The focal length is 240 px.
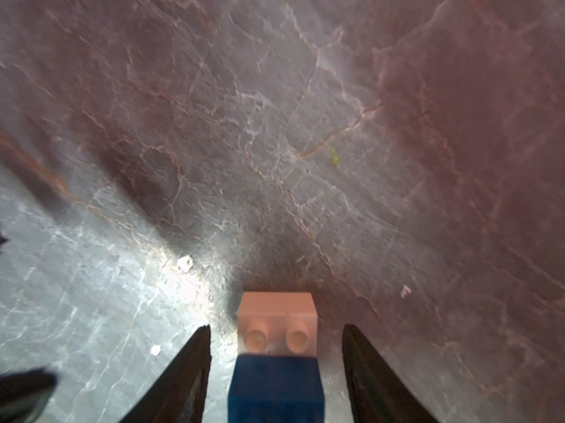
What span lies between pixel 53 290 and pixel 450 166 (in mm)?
193

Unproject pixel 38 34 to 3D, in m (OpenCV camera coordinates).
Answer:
(-0.107, -0.072, 0.098)

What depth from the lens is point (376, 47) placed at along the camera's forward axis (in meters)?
0.10

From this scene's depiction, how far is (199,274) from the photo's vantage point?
0.367 ft

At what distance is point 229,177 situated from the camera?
0.11 metres

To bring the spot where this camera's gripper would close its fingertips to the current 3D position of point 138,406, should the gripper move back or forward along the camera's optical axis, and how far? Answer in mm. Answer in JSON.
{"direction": "back", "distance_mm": 36}

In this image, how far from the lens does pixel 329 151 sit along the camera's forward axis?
10.7cm

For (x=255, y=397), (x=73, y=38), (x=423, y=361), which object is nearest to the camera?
(x=255, y=397)

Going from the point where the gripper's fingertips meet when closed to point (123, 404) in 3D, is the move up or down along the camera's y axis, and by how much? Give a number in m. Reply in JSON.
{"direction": "down", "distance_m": 0.041}

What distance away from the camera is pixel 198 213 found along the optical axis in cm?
10.9

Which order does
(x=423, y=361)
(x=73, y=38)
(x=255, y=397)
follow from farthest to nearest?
(x=423, y=361) → (x=73, y=38) → (x=255, y=397)

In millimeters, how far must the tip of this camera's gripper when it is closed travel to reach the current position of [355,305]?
43

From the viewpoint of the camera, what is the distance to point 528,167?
11.1 centimetres

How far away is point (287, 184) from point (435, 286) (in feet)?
0.27

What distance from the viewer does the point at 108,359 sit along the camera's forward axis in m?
0.12

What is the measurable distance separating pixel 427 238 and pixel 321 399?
0.08 metres

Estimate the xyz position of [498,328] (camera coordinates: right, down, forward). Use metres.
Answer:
(0.102, 0.052, 0.119)

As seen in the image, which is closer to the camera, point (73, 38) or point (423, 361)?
point (73, 38)

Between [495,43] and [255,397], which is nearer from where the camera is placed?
[255,397]

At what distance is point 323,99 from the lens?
105 millimetres

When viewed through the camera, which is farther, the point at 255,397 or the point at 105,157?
the point at 105,157

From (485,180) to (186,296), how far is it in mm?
146

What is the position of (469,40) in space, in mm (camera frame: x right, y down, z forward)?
(80, -69, 104)

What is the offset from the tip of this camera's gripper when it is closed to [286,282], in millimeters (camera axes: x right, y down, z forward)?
(5, -18, 17)

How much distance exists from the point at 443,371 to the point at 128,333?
154mm

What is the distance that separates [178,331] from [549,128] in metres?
0.19

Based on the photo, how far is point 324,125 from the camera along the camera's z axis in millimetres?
106
